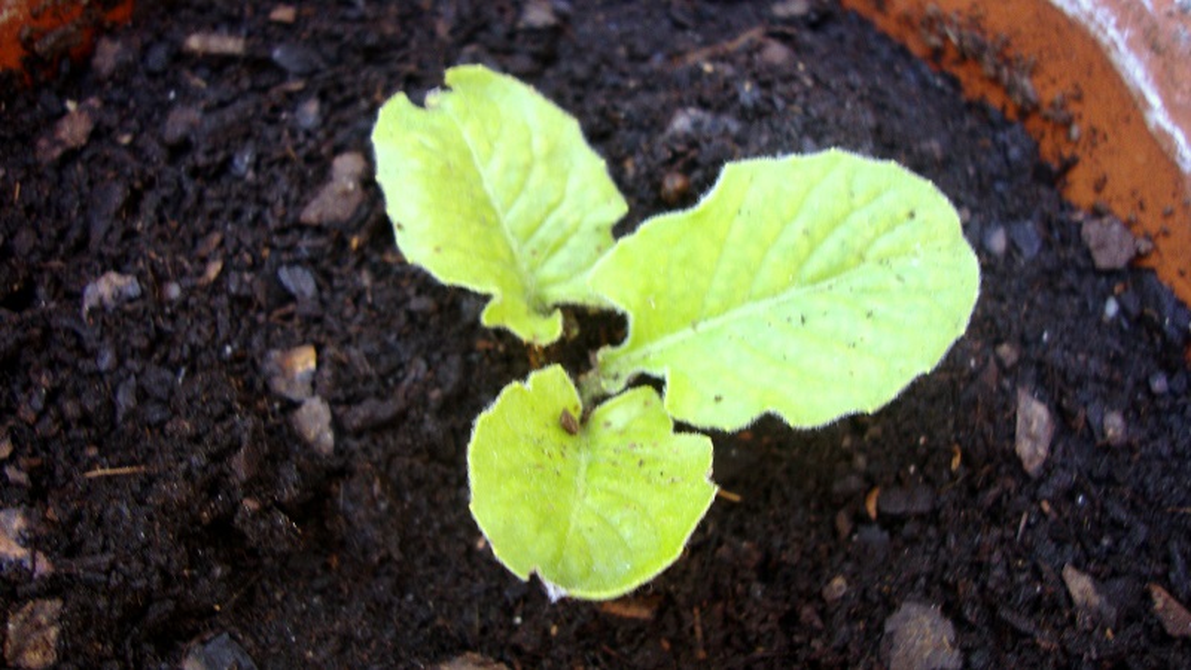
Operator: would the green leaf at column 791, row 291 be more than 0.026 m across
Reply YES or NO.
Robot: YES
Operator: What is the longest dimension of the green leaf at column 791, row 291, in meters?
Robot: At its longest, the green leaf at column 791, row 291 measures roughly 0.054 m.
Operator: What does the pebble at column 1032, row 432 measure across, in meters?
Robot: The true width of the pebble at column 1032, row 432 is 0.006 m.
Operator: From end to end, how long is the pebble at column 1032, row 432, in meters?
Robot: Measured along its longest side, the pebble at column 1032, row 432 is about 0.012 m.
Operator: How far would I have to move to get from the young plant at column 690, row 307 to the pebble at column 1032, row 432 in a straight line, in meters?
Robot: From the young plant at column 690, row 307 to the pebble at column 1032, row 432 it is 0.055 m.
